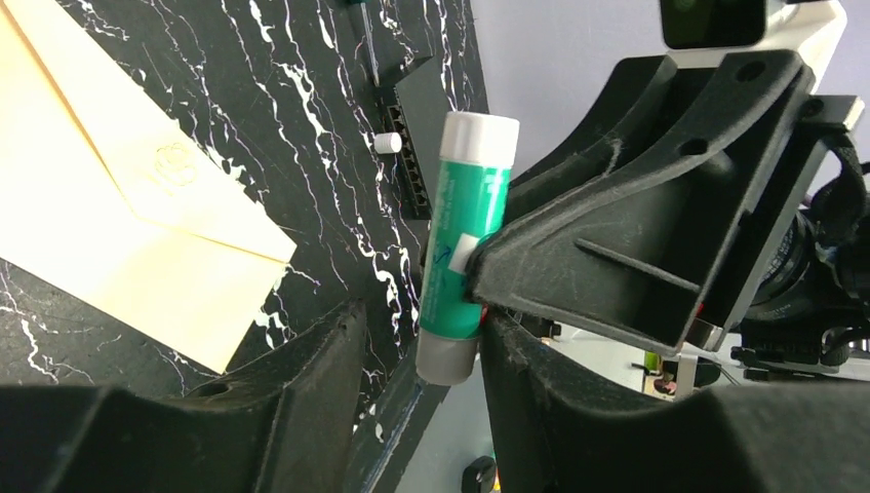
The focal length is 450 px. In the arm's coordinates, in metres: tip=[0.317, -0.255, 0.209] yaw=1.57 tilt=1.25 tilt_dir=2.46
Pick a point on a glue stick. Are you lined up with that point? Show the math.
Glue stick: at (467, 205)
Going straight down, the gripper lands at: (420, 303)
Offset right in the picture ≈ -0.025 m (measured in the arm's xy plane; from this camera angle, the point appears right of the landing spot)
Offset up in the picture ≈ 0.031 m
Picture right, in the arm's axes = (cos(yaw), sin(yaw)) = (cos(1.57), sin(1.57)) = (0.001, 1.000)
Picture up, in the arm's axes = (-sin(yaw), cos(yaw)) = (-1.000, 0.001)
Move = offset right × picture right + offset up × picture up = -0.025 × (0.001, 1.000) + 0.031 × (-1.000, 0.001) = (-0.031, -0.025) m
Target = tip + move = (0.317, -0.255) + (-0.031, -0.025) = (0.286, -0.280) m
Distance to move = √((-0.031)² + (-0.025)²) = 0.040 m
Lined up (within 0.02 m)? 0.040 ≥ 0.02, so no
